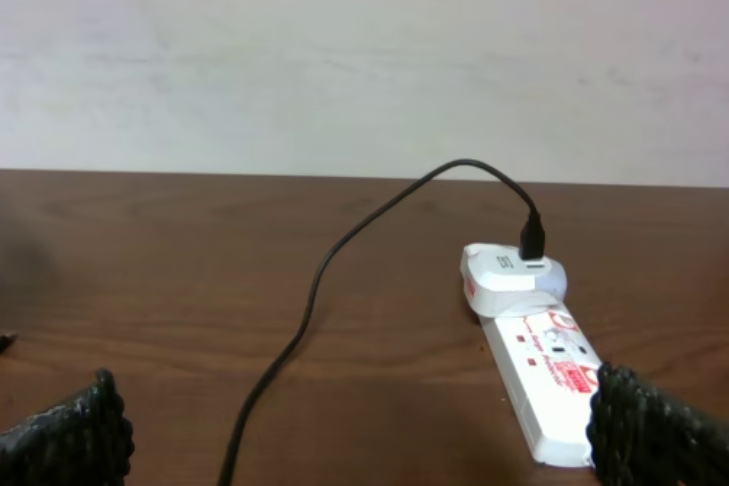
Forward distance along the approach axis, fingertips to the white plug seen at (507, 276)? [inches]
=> 9
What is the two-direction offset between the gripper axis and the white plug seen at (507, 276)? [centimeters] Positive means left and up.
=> (-11, -8)
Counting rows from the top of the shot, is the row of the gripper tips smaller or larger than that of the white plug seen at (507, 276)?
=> larger
